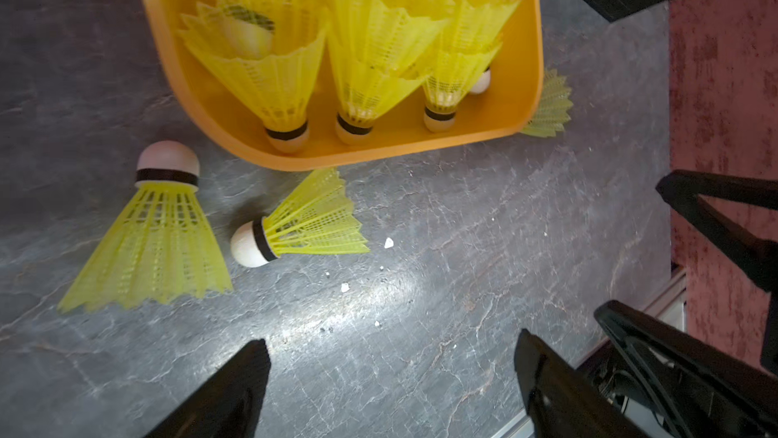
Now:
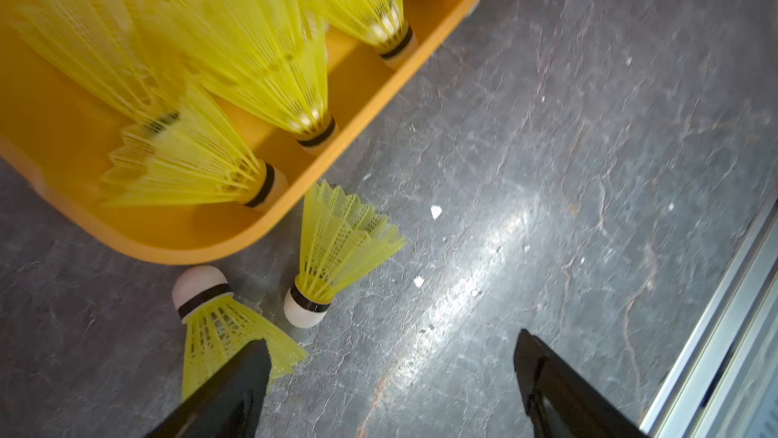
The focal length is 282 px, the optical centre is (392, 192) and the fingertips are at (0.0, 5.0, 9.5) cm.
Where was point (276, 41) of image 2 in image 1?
[401, 59]
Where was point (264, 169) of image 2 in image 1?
[303, 120]
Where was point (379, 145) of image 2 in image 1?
[382, 166]
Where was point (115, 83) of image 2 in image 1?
out of view
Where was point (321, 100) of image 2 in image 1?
[381, 110]
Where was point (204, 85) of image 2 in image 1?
[327, 35]
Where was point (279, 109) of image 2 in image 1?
[348, 87]
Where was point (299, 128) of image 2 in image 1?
[347, 109]
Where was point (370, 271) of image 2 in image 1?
[316, 254]
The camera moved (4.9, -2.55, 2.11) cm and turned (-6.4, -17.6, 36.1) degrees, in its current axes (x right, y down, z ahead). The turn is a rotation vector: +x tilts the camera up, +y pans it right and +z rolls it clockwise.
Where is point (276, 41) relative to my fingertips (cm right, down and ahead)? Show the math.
Same point in image 1: (401, 59)
Lens distortion: small
Corrected for the turn = (401, 59) rotated by (6.4, 17.6, -36.1) degrees = (390, 13)
Parallax in x = 390 − 276 = 114 px
Pixels from centre = 390 − 392 = -2 px
Depth = (focal length × move right − pixels from centre × move ahead) / parallax = (282 × 4.9 − (-2) × 2.11) / 114 = (1381.8 − (-4.22)) / 114 = 1386.02 / 114 = 12.2 cm
Right of the camera ≈ -5.0 cm
Down from the camera ≈ -6.2 cm
Offset = (right, down, depth) − fingertips = (-5.0, -6.2, 12.2) − (0.0, 5.0, 9.5) = (-5.0, -11.2, 2.7) cm
Would the fingertips close on that exact spot? no
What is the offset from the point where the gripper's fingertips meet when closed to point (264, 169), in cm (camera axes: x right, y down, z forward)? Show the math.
Same point in image 1: (303, 120)
Lens distortion: small
Corrected for the turn = (303, 120) rotated by (6.4, 17.6, -36.1) degrees = (353, 132)
Parallax in x = 353 − 264 = 89 px
Pixels from centre = 353 − 392 = -39 px
Depth = (focal length × move right − pixels from centre × move ahead) / parallax = (282 × 4.9 − (-39) × 2.11) / 89 = (1381.8 − (-82.29)) / 89 = 1464.09 / 89 = 16.5 cm
Right of the camera = (x − centre x) × depth / focal length = (264 − 392) × 16.5 / 282 = -7.5 cm
Down from the camera = (y − centre y) × depth / focal length = (169 − 192) × 16.5 / 282 = -1.3 cm
Offset = (right, down, depth) − fingertips = (-7.5, -1.3, 16.5) − (0.0, 5.0, 9.5) = (-7.5, -6.3, 7.0) cm
Would the fingertips close on that exact spot? no
